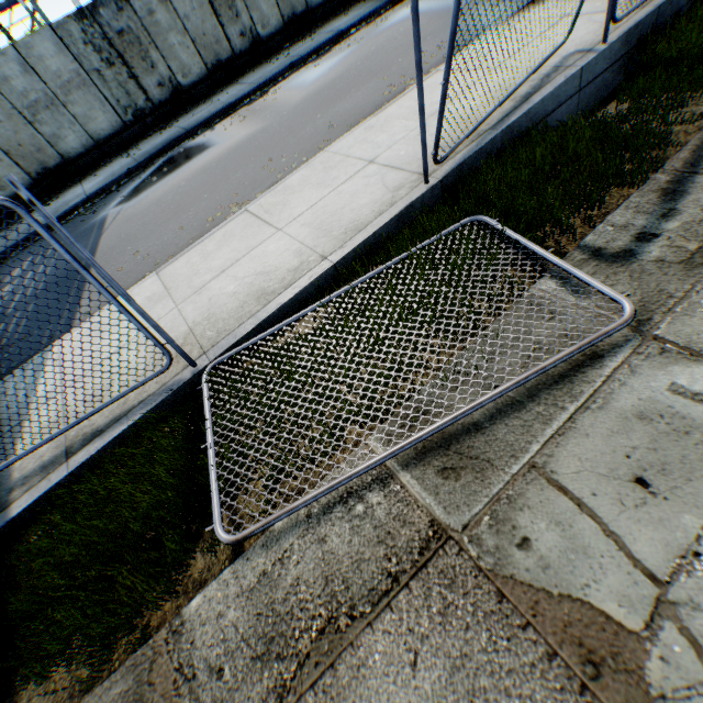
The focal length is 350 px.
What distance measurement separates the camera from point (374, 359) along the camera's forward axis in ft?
11.4

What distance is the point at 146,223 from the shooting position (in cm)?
812

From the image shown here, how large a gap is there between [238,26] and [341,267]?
14714 millimetres

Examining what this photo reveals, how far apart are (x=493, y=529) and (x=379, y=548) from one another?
2.40ft

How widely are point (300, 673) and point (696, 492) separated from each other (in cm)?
246

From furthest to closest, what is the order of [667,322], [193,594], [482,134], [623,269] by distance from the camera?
[482,134]
[623,269]
[193,594]
[667,322]

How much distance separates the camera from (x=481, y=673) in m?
1.80

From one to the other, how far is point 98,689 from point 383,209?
524cm

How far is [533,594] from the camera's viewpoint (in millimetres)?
1912

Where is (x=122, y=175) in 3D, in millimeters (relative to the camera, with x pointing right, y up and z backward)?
(-7193, 5537, -11039)

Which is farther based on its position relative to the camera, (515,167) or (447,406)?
(515,167)

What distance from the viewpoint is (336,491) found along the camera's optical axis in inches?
103

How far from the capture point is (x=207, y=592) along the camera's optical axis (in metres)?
2.51

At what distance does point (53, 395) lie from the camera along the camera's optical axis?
4734mm

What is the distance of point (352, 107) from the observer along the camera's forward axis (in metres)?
8.08

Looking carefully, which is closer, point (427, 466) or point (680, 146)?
point (427, 466)

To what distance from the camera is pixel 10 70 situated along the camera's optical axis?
1063cm

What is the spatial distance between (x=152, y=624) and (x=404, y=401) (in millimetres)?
2615

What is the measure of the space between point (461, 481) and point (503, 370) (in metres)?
0.93

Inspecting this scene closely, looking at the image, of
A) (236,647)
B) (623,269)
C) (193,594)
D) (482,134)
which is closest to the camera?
(236,647)

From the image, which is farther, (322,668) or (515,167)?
(515,167)

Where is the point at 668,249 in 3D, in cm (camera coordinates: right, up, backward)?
(260, 83, -288)

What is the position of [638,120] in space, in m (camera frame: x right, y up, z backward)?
(3.38, 2.72, -4.14)
